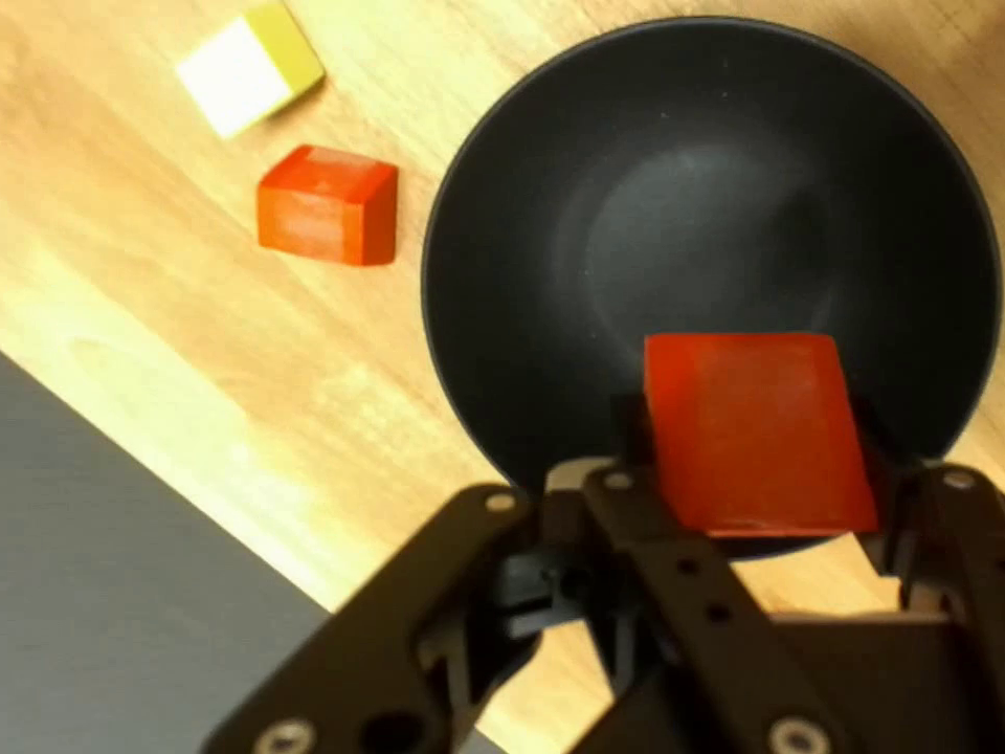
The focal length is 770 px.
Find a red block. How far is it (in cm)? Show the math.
Location: (761, 469)
Opposite edges: (654, 436), (856, 433)
Size in the image = √((856 - 654)² + (436 - 433)²) = 202 px
Real size ≈ 3.8 cm
Distance = focal length · real size / size in the image = 770 · 3.8 / 202 = 14.5 cm
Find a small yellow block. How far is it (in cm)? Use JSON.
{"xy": [249, 71], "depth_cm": 25.8}
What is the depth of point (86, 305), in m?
0.347
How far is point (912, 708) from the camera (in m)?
0.082
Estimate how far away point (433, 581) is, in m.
0.099
